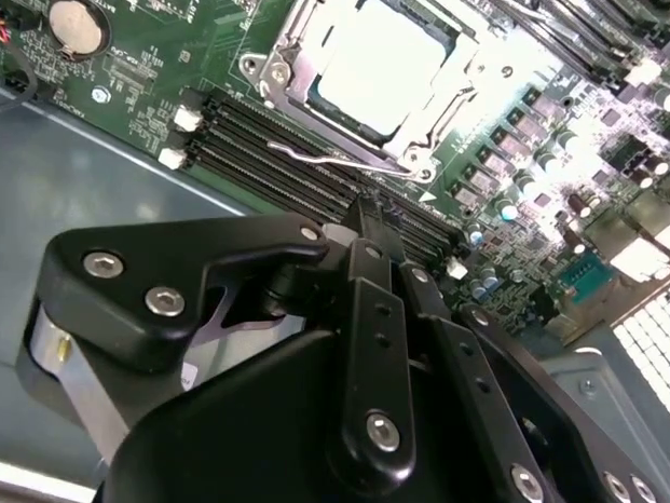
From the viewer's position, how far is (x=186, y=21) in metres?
0.173

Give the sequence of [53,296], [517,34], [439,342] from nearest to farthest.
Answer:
[53,296] → [439,342] → [517,34]

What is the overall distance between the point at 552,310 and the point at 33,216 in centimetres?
27.8

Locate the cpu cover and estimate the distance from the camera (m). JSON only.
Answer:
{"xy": [276, 71], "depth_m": 0.178}

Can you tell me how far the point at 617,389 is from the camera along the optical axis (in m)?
0.191

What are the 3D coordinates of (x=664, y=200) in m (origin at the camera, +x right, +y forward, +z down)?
(0.155, 0.198, -0.024)

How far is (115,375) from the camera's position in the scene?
0.068 m

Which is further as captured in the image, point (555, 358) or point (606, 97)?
point (555, 358)

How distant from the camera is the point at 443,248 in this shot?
0.738 feet

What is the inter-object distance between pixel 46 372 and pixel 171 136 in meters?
0.128

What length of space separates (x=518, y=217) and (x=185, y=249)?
18.3cm

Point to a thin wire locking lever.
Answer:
(317, 159)

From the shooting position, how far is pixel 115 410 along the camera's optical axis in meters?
0.063

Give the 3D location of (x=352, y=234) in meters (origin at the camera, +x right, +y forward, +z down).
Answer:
(0.005, 0.136, -0.005)

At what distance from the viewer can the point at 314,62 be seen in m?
0.174

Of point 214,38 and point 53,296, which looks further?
point 214,38

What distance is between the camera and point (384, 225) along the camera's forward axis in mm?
146

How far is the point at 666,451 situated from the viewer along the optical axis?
0.553ft

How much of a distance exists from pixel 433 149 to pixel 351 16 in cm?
6.6
